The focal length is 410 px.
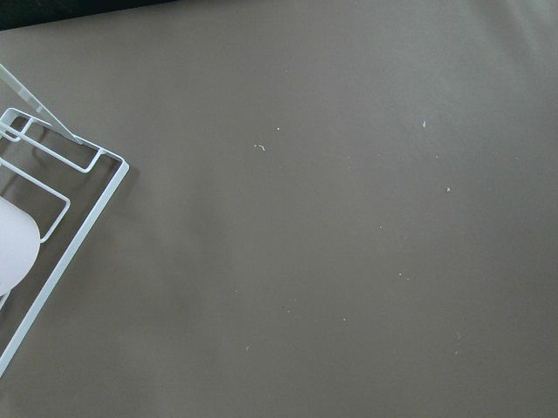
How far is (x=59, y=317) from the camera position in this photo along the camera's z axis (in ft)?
1.140

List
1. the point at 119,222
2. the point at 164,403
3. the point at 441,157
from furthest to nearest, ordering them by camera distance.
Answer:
the point at 441,157 → the point at 119,222 → the point at 164,403

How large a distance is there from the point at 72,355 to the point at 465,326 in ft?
1.100

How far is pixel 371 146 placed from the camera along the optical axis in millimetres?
400

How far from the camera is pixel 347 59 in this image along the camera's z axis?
0.429 m

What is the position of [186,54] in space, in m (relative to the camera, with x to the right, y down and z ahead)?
(-0.098, -0.165, 0.427)

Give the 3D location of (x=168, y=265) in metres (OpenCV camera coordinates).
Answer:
(-0.099, 0.048, 0.362)

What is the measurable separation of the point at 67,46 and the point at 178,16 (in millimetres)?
120

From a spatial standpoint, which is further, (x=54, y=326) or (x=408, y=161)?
(x=408, y=161)

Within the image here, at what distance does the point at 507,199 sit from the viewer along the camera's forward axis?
15.24 inches

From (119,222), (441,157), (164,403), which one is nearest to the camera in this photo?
(164,403)

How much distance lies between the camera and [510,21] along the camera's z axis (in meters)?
0.449

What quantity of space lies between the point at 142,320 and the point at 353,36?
35.7 centimetres

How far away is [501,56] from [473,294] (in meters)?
0.261

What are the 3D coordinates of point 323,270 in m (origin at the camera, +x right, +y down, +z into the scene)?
(0.039, 0.053, 0.364)

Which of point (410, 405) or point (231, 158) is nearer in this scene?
point (410, 405)

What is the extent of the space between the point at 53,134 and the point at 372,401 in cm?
38.2

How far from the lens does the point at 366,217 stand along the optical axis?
0.379 metres

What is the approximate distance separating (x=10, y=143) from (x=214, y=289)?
0.809 ft

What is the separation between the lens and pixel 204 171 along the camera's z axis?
0.389 m

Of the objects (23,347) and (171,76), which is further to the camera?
(171,76)

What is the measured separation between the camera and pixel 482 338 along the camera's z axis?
0.350 m

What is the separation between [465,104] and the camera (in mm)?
416
